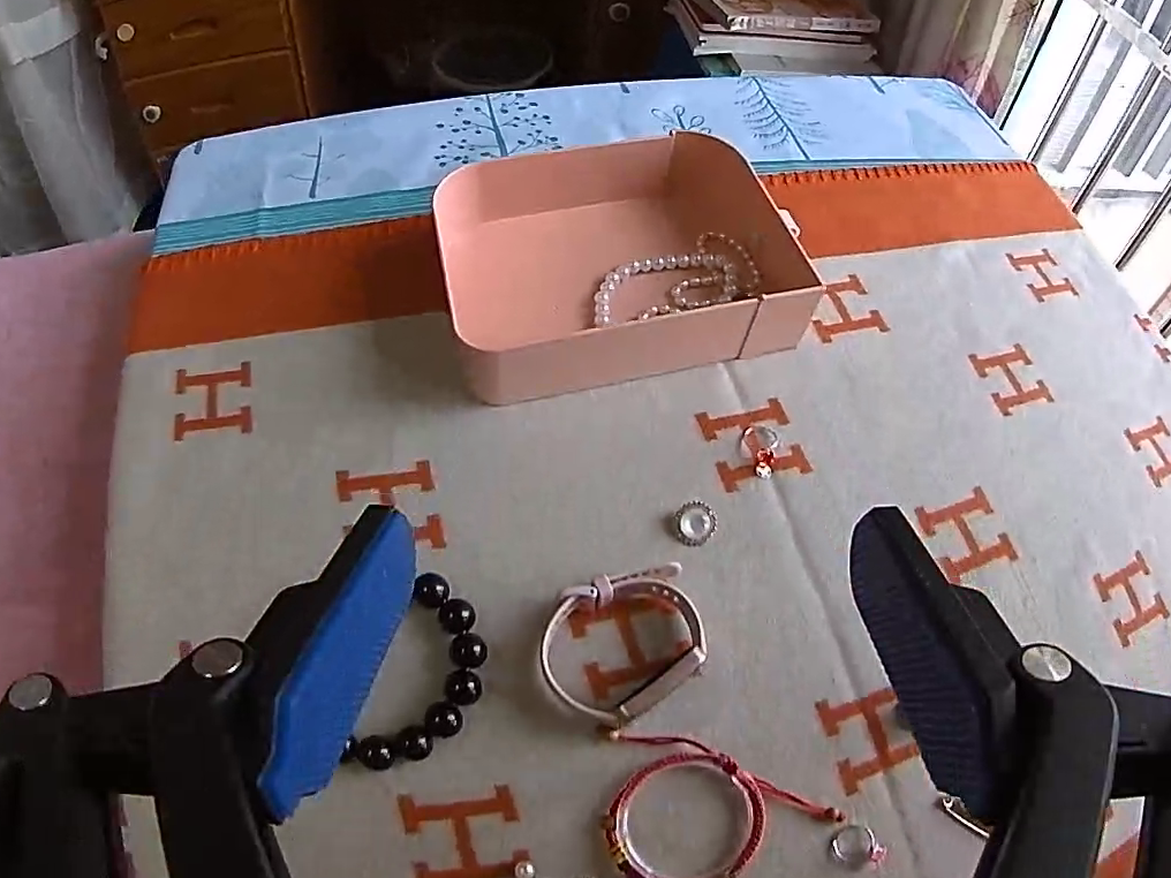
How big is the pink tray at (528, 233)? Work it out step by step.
Physical span: about 18.6 cm
Edge pixels: (447, 292), (787, 226)
Span in the image = sqrt((787 - 447)^2 + (292 - 226)^2) = 346 px
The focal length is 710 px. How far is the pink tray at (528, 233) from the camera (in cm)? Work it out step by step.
Depth = focal length * physical span / span in the image = 710 * 18.6 / 346 = 38.2 cm
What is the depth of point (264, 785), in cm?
5.6
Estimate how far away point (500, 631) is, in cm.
27.1
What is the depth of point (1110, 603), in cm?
29.0
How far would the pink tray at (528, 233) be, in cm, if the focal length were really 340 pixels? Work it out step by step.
Depth = focal length * physical span / span in the image = 340 * 18.6 / 346 = 18.3 cm
